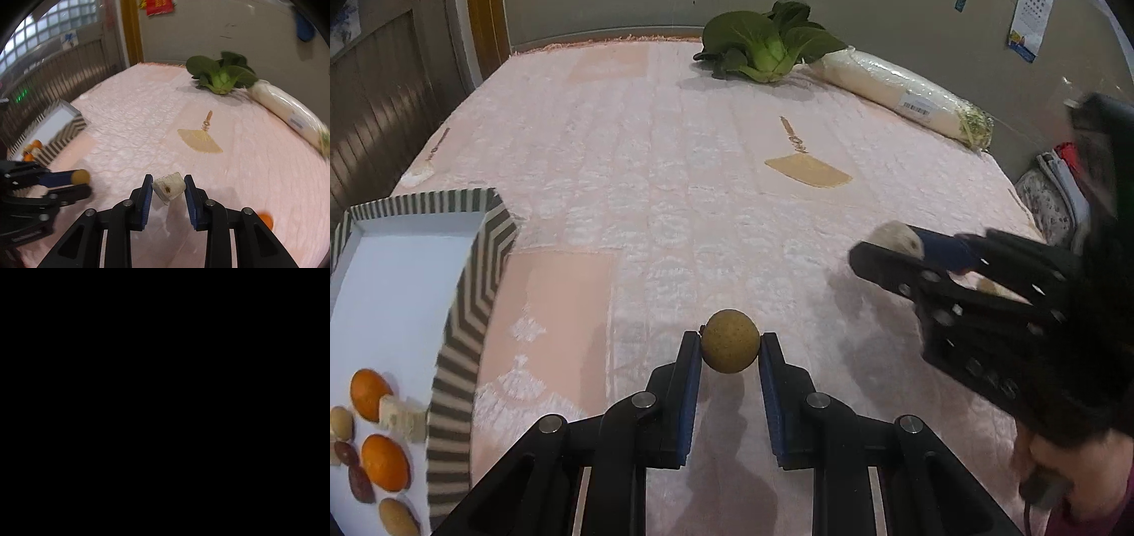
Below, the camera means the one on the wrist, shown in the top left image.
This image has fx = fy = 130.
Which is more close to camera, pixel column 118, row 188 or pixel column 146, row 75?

pixel column 118, row 188

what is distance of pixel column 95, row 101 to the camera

around 0.304 meters

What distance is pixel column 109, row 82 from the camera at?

around 0.388 meters

